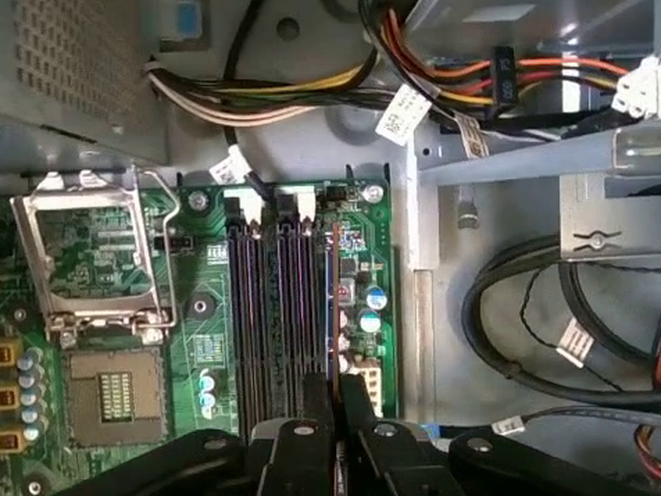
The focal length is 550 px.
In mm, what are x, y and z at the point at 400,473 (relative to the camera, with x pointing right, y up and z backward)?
(12, -40, -98)

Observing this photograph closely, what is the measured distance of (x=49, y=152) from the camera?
0.14 m

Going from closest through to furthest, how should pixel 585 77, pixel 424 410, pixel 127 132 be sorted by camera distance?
pixel 127 132
pixel 585 77
pixel 424 410

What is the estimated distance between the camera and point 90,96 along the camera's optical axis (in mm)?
136

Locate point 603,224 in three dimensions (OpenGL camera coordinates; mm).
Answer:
(93, 8, -193)

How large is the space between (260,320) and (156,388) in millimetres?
53

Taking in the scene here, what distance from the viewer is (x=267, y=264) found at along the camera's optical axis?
220mm

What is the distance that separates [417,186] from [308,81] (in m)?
0.06

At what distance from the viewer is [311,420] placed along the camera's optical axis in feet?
0.43

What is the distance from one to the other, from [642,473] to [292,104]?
22.0 centimetres

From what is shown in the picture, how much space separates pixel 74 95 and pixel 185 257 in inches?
4.13

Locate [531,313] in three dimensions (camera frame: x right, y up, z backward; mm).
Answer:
(90, -29, -253)

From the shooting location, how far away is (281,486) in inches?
3.60

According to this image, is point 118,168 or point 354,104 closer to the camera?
point 118,168

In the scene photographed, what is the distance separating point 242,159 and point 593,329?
0.15m

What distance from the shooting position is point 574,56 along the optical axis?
215 mm

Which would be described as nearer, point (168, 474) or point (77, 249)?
point (168, 474)

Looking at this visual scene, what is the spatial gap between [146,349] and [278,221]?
0.252 feet

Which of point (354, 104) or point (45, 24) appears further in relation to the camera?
point (354, 104)

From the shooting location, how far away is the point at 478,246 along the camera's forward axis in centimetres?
24.7

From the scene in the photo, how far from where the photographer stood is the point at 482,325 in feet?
0.82

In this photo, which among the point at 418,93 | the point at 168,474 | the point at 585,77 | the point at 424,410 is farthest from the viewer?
the point at 424,410

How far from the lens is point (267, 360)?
0.22 metres
